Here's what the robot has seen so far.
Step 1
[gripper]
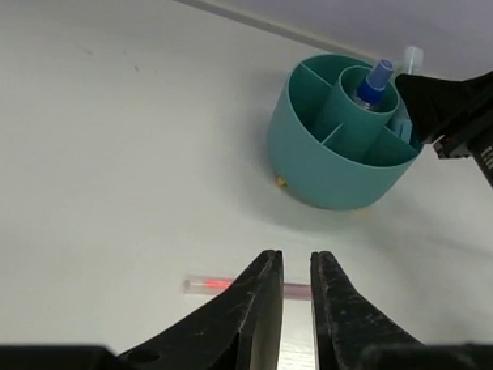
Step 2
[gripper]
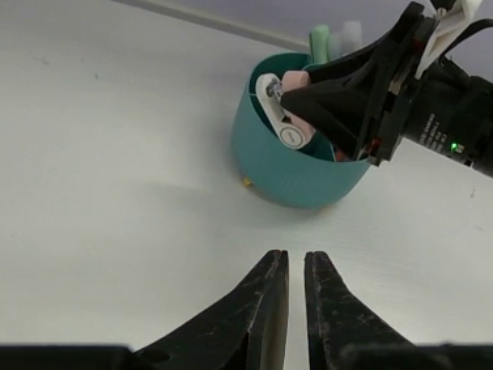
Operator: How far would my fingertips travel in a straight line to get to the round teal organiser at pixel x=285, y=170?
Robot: roughly 13.0 in
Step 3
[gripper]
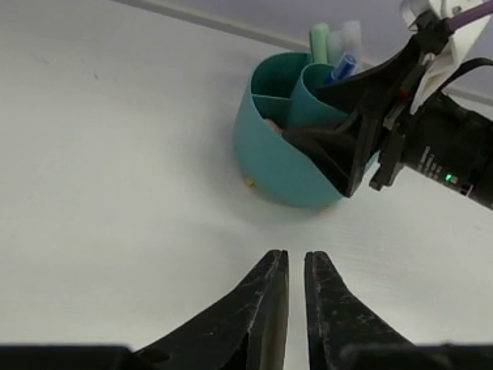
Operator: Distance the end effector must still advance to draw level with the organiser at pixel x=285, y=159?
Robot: roughly 9.6 in
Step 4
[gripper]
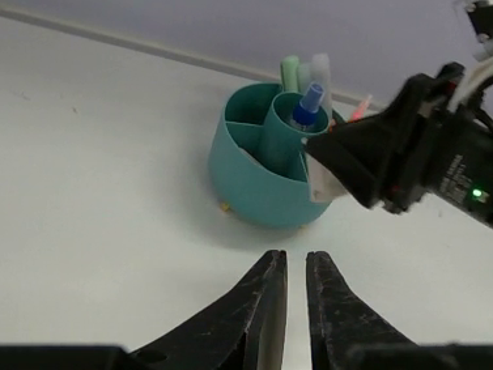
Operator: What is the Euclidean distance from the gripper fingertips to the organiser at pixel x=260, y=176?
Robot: roughly 13.3 in
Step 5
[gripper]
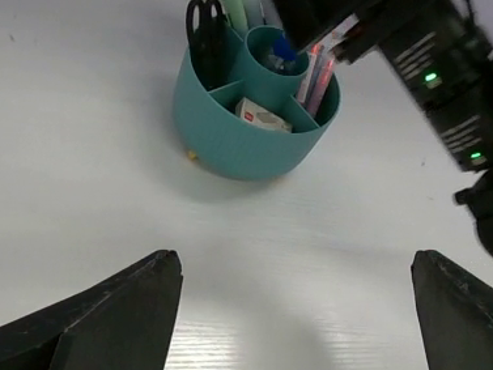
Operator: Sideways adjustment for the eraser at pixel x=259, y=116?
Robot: left 1.6 in
